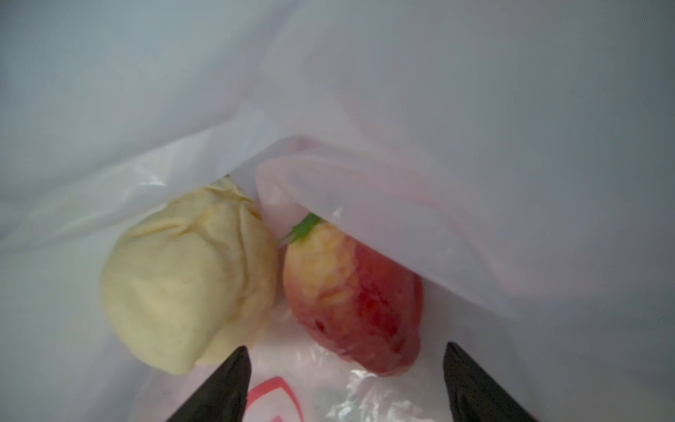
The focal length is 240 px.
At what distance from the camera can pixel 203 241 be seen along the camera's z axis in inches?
4.05

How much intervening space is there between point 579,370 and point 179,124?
285mm

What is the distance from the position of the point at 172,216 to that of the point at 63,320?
200 mm

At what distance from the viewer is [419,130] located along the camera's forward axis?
0.136 metres

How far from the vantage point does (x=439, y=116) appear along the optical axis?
13.4cm

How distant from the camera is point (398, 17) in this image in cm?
14.9

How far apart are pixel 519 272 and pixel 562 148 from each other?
0.060 metres

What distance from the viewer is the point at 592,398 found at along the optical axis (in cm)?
9.9

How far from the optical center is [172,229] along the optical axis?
0.348 ft

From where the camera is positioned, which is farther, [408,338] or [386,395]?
[386,395]

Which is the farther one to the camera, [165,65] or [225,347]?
[165,65]

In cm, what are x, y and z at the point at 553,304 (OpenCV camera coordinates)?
(9.5, 3.6, 10.7)

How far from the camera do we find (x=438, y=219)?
123 millimetres

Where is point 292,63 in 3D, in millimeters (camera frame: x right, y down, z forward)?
(-35, -103, 168)

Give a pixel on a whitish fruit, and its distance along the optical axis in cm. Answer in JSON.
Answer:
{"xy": [186, 285], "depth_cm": 9.7}

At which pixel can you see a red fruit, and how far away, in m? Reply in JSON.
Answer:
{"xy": [358, 299], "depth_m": 0.093}

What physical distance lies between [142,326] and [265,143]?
11.6cm

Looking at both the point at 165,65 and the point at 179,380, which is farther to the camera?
the point at 165,65

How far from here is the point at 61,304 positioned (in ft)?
0.670
